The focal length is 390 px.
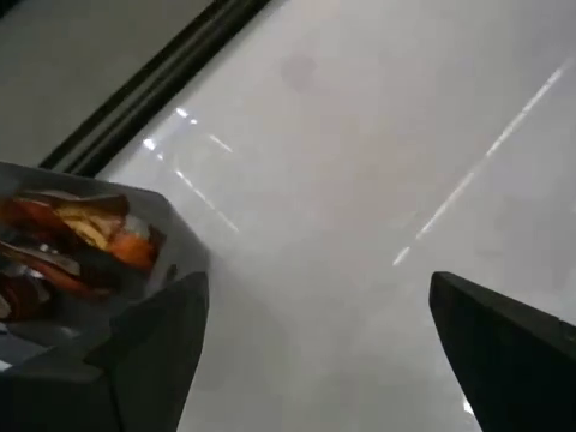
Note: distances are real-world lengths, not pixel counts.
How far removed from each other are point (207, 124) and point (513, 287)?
11.61 inches

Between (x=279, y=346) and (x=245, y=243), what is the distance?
0.09m

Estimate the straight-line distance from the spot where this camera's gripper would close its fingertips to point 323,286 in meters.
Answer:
0.19

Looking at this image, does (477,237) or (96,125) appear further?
(96,125)

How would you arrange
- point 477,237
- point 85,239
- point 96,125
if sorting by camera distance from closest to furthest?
point 85,239, point 477,237, point 96,125

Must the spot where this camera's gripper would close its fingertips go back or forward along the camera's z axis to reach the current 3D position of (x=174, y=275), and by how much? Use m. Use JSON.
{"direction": "forward", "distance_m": 0.155}

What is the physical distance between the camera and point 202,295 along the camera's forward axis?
100 millimetres

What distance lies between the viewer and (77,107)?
5.429 ft

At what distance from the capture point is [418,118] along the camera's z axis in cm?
33.2

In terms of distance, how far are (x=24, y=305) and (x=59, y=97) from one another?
1716 mm

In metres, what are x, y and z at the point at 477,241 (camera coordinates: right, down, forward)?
(0.138, 0.019, 0.284)

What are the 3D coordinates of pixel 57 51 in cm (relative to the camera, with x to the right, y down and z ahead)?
(-109.4, -78.1, 182.2)

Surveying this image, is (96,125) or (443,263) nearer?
(443,263)

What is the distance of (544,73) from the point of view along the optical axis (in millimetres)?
322

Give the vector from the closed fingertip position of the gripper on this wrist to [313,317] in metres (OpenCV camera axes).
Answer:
(0.010, 0.056, 0.181)

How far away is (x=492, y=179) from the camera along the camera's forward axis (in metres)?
0.30

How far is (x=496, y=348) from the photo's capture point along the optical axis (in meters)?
0.08

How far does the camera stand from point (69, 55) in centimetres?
178.7

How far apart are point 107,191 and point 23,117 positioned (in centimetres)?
182.7

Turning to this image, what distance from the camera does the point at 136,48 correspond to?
1705mm

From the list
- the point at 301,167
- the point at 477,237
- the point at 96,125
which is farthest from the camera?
the point at 96,125

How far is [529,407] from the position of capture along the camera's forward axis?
0.07m

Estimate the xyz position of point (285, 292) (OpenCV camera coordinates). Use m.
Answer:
(-0.002, 0.059, 0.302)

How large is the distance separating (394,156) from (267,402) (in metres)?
0.21

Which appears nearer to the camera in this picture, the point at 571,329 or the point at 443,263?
the point at 571,329

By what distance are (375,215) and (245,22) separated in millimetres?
261

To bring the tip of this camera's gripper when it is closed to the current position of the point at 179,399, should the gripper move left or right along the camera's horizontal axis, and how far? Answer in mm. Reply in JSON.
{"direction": "left", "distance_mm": 34}
